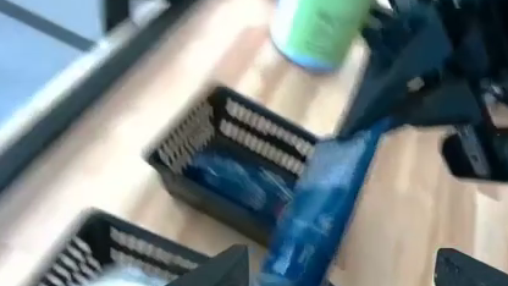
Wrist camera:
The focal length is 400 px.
The along-axis distance from the fingertips to the long dark blue tube seen at (318, 218) works out to 7 centimetres.
